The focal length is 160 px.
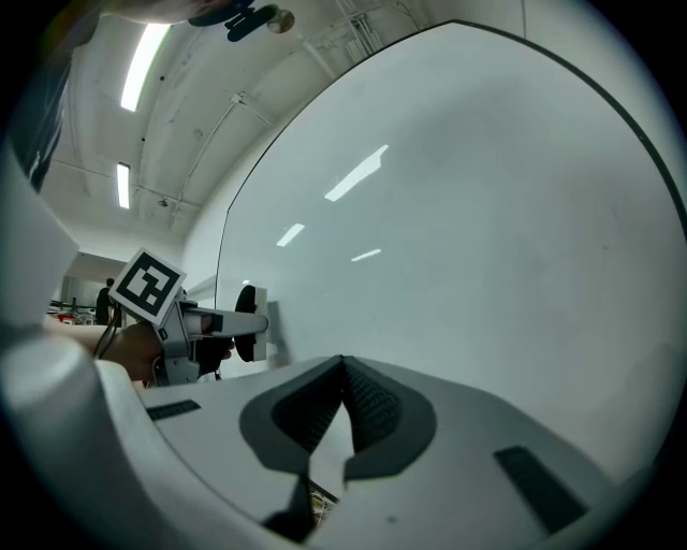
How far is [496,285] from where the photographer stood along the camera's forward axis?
85 mm

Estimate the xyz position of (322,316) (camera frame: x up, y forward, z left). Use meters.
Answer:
(-0.047, 0.181, 0.027)

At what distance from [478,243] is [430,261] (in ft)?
0.122

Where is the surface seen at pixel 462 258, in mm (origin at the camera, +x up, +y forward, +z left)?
(12, 102, -84)

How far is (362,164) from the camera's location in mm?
172

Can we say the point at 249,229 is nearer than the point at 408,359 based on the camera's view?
No

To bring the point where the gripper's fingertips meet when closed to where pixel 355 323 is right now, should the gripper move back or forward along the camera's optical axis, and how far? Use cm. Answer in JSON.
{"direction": "forward", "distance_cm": 4.6}

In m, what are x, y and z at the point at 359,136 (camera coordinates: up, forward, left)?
(0.189, 0.182, -0.018)

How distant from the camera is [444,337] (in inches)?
4.04

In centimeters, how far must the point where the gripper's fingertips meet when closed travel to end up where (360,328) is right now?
4.7

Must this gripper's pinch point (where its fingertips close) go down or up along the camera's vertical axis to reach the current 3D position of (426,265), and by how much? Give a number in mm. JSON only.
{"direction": "up", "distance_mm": 60}

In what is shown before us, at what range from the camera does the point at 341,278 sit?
170 millimetres

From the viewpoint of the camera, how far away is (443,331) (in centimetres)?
10.4

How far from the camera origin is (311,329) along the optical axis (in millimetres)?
190

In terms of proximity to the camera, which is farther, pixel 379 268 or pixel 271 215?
pixel 271 215

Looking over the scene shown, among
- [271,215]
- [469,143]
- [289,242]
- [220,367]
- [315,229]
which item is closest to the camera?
[469,143]

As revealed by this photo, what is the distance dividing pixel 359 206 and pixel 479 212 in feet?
0.373

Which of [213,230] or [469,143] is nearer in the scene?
[469,143]

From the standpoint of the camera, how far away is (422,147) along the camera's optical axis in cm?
12.6

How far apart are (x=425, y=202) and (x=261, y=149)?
6.274 feet

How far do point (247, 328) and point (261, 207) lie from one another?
1.035 feet

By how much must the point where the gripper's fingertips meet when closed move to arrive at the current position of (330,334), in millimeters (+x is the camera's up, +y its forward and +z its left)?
(-12, 64, 10)

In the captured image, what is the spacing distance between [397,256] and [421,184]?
0.069 metres

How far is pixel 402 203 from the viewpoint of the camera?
13.7cm

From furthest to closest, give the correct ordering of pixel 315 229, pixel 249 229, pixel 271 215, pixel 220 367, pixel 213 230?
pixel 213 230 > pixel 220 367 > pixel 249 229 > pixel 271 215 > pixel 315 229

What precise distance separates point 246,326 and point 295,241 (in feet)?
0.458

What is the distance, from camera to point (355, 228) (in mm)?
167
